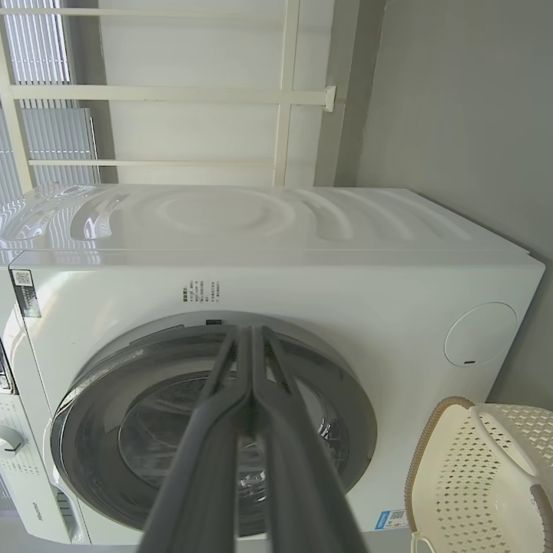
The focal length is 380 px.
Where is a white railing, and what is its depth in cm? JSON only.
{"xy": [286, 97], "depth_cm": 107.4}
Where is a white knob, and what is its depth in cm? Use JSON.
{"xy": [2, 440], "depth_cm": 48.8}
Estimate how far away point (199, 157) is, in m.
1.12
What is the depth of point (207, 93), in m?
1.06
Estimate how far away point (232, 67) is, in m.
1.05
